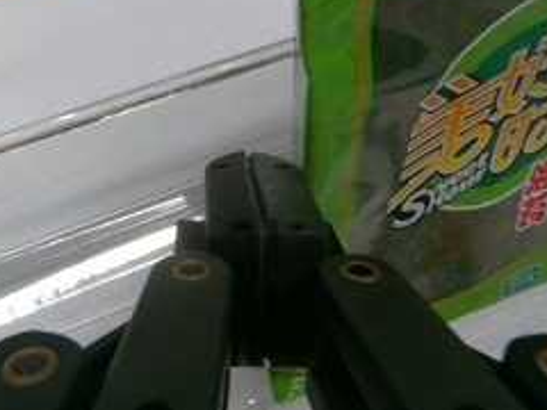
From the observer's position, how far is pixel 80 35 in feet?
0.552

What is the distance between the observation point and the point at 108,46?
169 mm

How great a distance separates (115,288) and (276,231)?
8.8cm

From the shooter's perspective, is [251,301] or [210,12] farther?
[210,12]

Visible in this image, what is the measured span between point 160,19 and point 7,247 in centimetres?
9.5

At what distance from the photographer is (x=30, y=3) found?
0.168 metres

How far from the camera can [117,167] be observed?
6.31 inches

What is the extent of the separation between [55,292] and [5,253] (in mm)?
21

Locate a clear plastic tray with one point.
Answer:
(17, 276)

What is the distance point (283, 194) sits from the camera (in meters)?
0.095

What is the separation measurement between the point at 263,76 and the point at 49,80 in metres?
0.075

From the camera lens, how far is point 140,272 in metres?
0.155

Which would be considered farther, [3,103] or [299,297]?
[3,103]

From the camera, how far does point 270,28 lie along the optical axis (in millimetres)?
180

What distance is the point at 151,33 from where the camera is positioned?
6.79 inches

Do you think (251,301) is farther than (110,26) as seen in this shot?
No

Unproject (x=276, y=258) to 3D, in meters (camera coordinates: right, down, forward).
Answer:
(0.000, 0.009, 0.084)

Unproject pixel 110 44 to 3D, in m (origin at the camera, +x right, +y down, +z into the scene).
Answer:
(-0.058, -0.057, 0.169)
